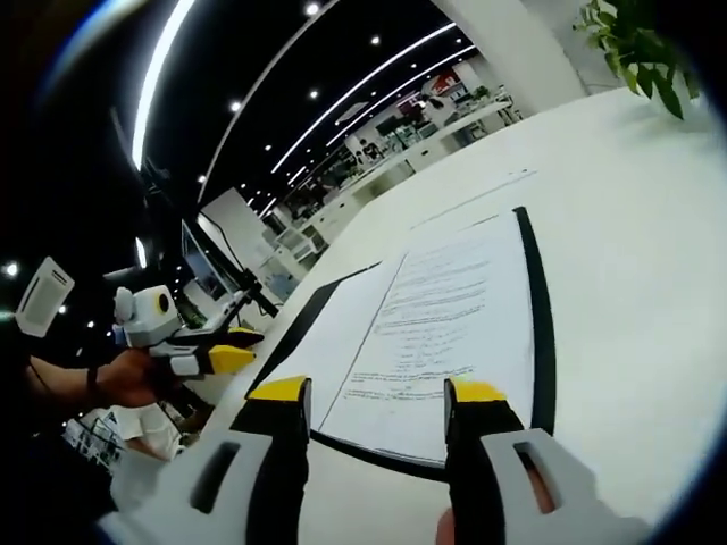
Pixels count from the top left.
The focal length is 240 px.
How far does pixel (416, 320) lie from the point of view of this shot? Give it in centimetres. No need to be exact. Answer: 25 centimetres
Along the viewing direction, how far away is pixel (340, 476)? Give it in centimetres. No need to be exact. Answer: 15 centimetres
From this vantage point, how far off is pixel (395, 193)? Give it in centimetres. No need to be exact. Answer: 93 centimetres
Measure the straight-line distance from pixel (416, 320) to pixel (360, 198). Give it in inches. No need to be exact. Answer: 107 inches
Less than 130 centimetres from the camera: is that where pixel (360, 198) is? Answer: No
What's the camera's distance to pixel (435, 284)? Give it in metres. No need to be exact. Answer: 0.27 metres
